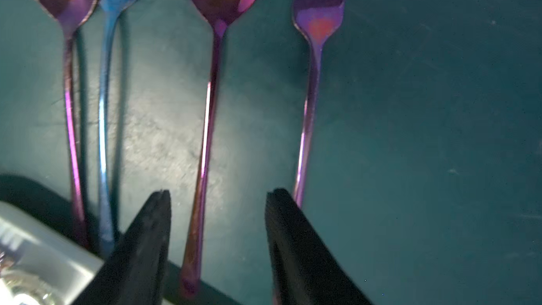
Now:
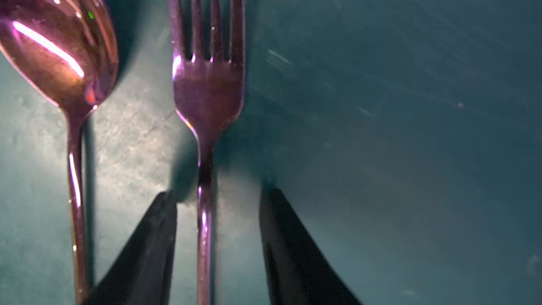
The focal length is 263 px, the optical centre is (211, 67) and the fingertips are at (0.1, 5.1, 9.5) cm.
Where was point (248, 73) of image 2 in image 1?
out of view
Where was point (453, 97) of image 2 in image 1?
[489, 17]
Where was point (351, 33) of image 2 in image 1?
out of view
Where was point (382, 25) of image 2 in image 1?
out of view
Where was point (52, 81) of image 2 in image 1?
out of view
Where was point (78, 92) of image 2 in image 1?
[230, 5]
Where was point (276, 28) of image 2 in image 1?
out of view
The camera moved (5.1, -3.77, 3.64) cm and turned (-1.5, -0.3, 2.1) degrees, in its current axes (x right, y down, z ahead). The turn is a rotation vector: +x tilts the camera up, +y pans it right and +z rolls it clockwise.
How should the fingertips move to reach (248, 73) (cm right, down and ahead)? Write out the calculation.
Match in image 1: out of view, so can't triangulate
Depth ≈ 8.6 cm
Right of the camera = (x − centre x) × depth / focal length = (248 − 211) × 8.6 / 263 = 1.2 cm
Down from the camera = (y − centre y) × depth / focal length = (73 − 67) × 8.6 / 263 = 0.2 cm
Offset = (right, down, depth) − fingertips = (1.2, 0.2, 8.6) − (0.1, 5.1, 9.5) = (1.1, -4.9, -0.9) cm
Between the fingers? no
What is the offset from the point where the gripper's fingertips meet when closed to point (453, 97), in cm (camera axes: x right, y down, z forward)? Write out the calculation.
Match in image 1: (489, 17)
Lens distortion: small
Corrected for the turn = (489, 17) rotated by (1.5, 0.3, -2.1) degrees = (491, -1)
Disparity in y = -1 − 97 = -98 px
Pixels from centre = -1 − 67 = -68 px
Depth = (focal length × move down − pixels from centre × move ahead) / disparity = (263 × (-3.77) − (-68) × 3.64) / (-98) = (-991.51 − (-247.52)) / (-98) = -743.99 / (-98) = 7.6 cm
Right of the camera = (x − centre x) × depth / focal length = (453 − 211) × 7.6 / 263 = 7.0 cm
Down from the camera = (y − centre y) × depth / focal length = (97 − 67) × 7.6 / 263 = 0.9 cm
Offset = (right, down, depth) − fingertips = (7.0, 0.9, 7.6) − (0.1, 5.1, 9.5) = (6.9, -4.2, -1.9) cm
Between the fingers? no
